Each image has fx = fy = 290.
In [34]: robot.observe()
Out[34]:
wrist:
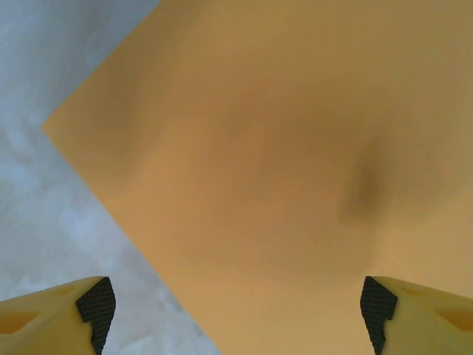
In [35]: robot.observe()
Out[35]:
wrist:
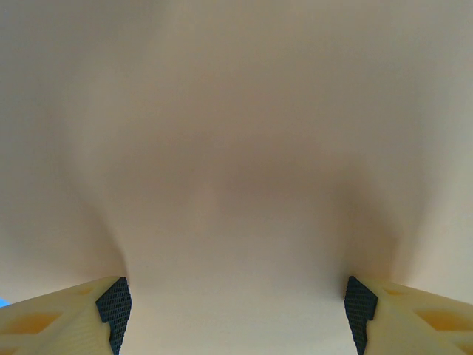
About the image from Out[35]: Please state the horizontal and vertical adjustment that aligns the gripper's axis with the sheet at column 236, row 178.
0.0 inches to the left, 1.5 inches up
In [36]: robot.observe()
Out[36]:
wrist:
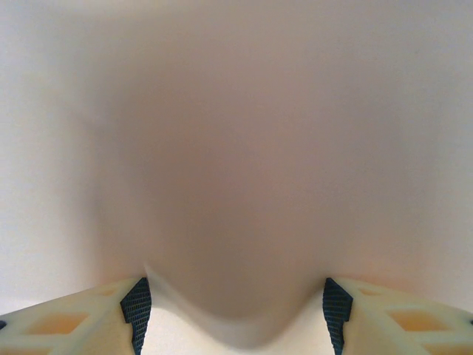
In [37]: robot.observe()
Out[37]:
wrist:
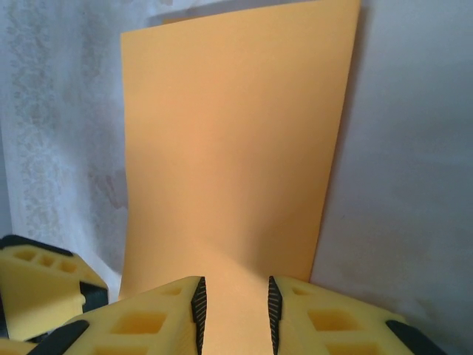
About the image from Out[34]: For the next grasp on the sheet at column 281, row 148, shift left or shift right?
right
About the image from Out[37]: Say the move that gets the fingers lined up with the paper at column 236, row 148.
0.0 inches to the left, 1.6 inches up
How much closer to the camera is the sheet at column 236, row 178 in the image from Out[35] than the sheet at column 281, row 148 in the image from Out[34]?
1.3 inches
